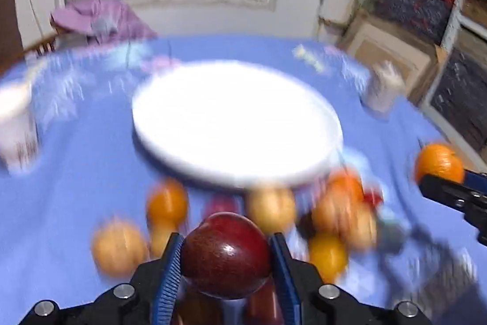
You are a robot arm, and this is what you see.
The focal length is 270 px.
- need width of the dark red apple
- 3.9 cm
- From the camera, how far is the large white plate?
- 35.3 cm
